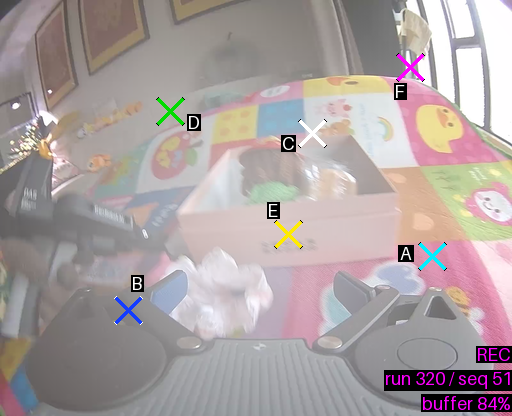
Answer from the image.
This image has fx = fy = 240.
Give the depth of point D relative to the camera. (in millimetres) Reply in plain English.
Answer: I'd say 1179 millimetres.
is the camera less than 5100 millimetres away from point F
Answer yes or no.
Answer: yes
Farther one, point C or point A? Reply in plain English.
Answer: Point C is the farther one.
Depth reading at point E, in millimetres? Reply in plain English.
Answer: It's about 205 millimetres away.
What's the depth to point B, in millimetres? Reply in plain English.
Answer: The camera is 74 millimetres from point B.
